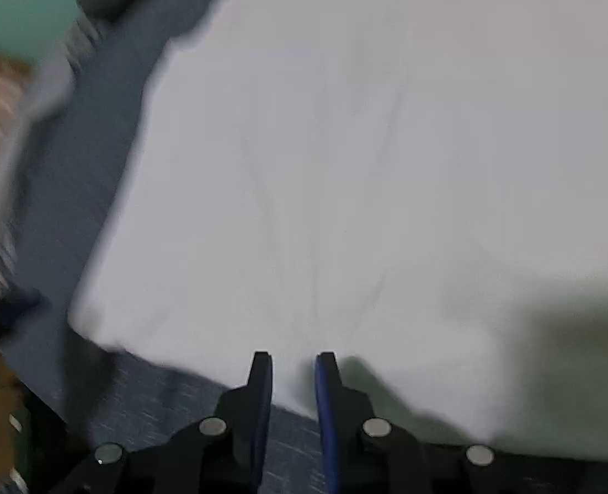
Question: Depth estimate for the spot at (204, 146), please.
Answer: 10.2 inches.

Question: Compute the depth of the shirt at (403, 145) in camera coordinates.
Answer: 6.4 inches.

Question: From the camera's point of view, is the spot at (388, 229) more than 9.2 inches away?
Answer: No.

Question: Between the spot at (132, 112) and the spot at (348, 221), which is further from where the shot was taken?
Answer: The spot at (132, 112).

